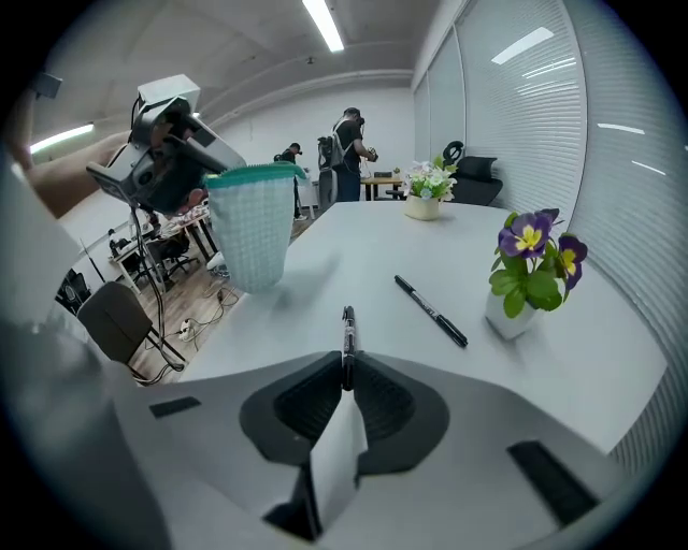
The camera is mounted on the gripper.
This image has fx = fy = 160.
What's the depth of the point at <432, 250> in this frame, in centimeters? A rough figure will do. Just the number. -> 35
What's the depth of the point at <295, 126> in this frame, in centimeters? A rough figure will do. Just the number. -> 274
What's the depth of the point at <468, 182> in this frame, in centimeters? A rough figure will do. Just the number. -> 88
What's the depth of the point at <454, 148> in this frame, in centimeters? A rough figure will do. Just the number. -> 104
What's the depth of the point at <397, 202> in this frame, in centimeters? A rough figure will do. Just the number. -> 78
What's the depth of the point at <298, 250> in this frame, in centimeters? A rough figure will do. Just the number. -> 41
